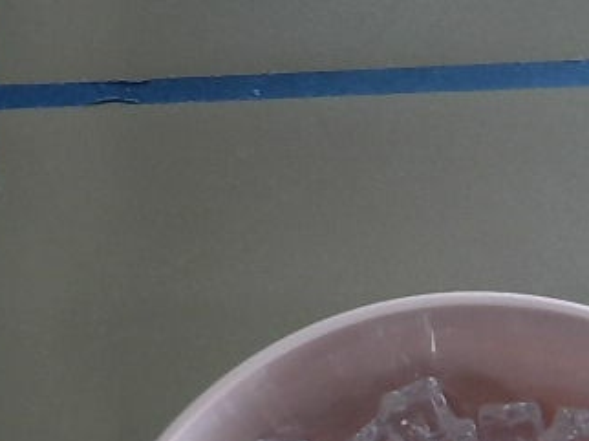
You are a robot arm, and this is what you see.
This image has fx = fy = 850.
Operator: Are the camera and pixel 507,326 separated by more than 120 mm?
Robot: yep
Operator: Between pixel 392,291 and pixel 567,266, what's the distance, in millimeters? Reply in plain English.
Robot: Just about 63 mm.
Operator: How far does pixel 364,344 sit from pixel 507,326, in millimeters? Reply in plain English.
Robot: It comes to 37 mm.
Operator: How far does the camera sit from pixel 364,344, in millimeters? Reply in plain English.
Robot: It's roughly 224 mm from the lens.
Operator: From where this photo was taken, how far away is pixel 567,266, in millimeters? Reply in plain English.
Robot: Somewhere near 306 mm.
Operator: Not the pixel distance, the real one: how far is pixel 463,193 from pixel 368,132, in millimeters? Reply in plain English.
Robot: About 42 mm apart.
